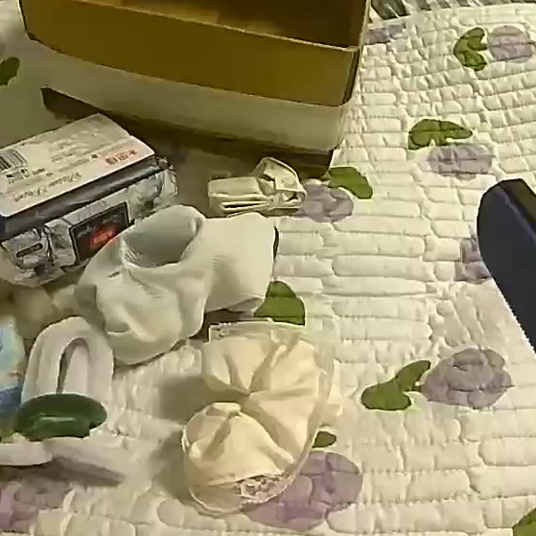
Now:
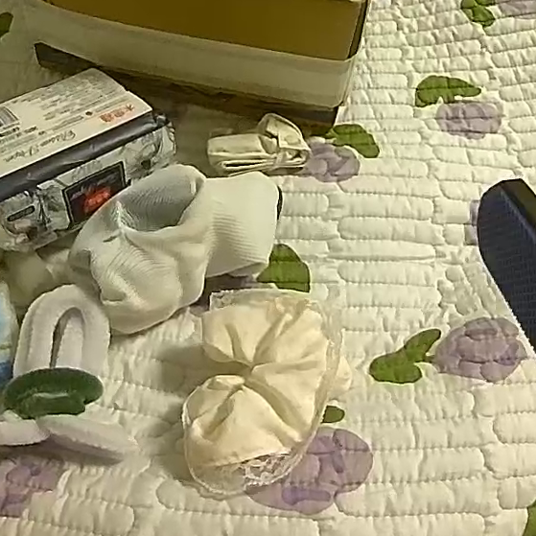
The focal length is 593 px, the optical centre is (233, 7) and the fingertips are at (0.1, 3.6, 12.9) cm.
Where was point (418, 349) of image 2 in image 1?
[408, 379]
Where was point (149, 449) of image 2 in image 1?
[150, 471]
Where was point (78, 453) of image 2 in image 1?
[82, 473]
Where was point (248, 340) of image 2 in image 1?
[245, 369]
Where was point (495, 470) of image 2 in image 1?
[480, 491]
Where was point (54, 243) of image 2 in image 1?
[60, 278]
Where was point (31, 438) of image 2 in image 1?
[37, 459]
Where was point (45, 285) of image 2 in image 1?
[52, 317]
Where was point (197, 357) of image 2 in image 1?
[196, 386]
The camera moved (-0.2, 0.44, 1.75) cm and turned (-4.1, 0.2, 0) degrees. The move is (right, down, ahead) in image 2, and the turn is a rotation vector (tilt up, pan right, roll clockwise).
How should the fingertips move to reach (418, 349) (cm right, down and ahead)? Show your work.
Match in image 1: (408, 379)
Lens distortion: too large to triangulate
Estimated depth ≈ 23.9 cm
Right of the camera ≈ 8.8 cm
Down from the camera ≈ 16.3 cm
Offset = (right, down, depth) − fingertips = (8.8, 16.3, 23.9) − (0.1, 3.6, 12.9) = (8.7, 12.7, 11.0) cm
Between the fingers? no
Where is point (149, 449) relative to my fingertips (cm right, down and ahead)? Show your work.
Match in image 1: (150, 471)
Lens distortion: too large to triangulate
Estimated depth ≈ 18.7 cm
Right of the camera ≈ -3.4 cm
Down from the camera ≈ 17.7 cm
Offset = (right, down, depth) − fingertips = (-3.4, 17.7, 18.7) − (0.1, 3.6, 12.9) = (-3.5, 14.1, 5.8) cm
Between the fingers? no
